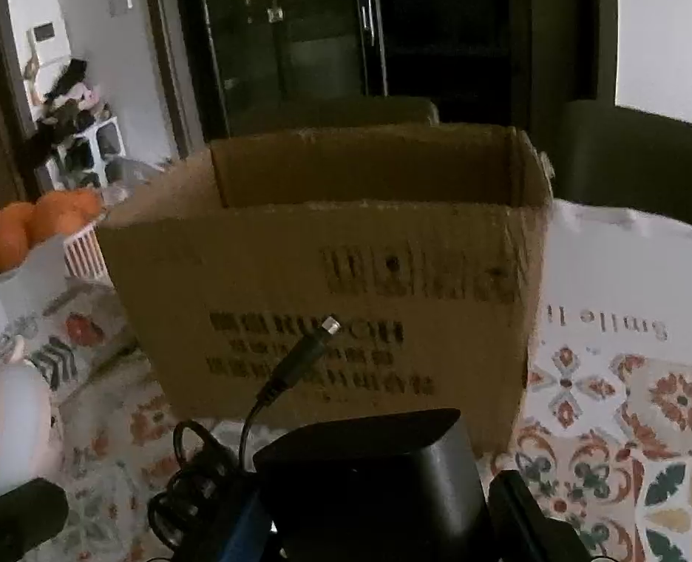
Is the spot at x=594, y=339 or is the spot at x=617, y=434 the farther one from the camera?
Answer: the spot at x=594, y=339
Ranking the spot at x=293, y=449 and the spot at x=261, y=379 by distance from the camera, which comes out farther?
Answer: the spot at x=261, y=379
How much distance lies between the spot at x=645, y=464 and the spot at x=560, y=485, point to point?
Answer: 2.4 inches
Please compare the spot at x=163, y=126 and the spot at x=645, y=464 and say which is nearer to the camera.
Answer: the spot at x=645, y=464
